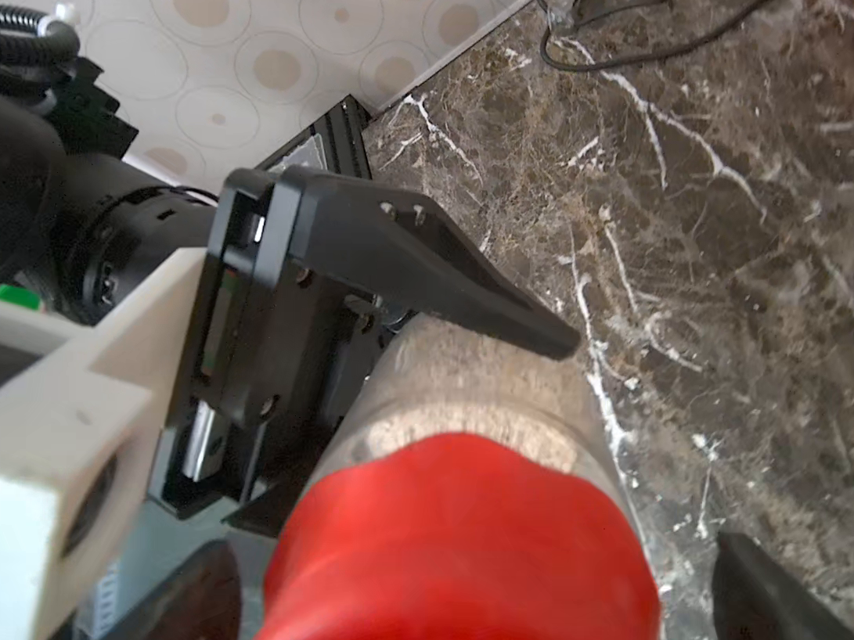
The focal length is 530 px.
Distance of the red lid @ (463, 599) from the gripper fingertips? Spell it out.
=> Three centimetres
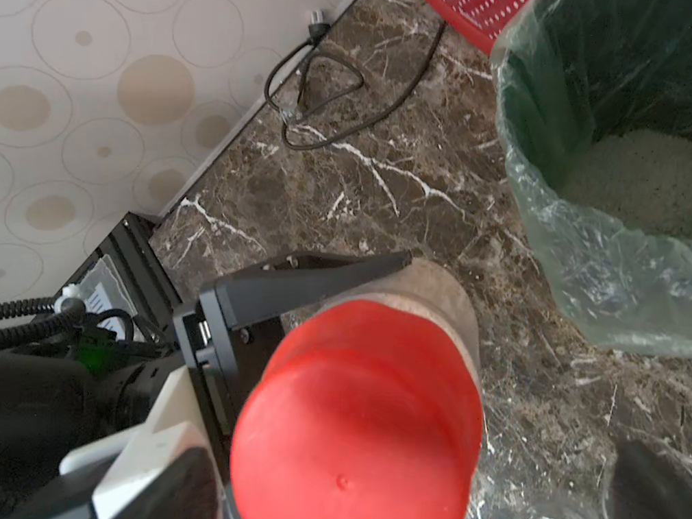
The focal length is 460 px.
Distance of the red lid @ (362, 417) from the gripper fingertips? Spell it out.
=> Two centimetres
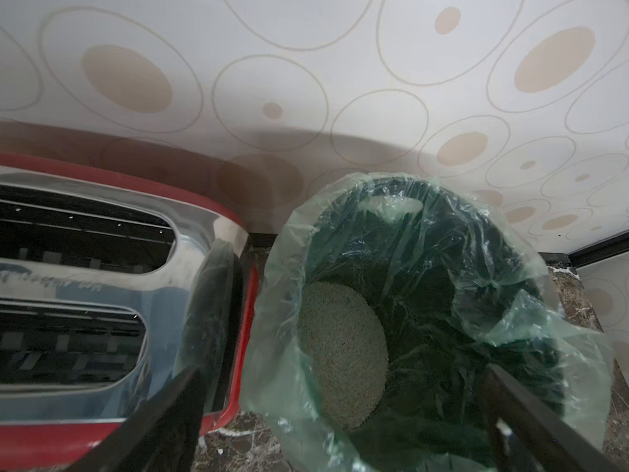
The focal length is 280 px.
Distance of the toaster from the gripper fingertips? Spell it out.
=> Sixteen centimetres
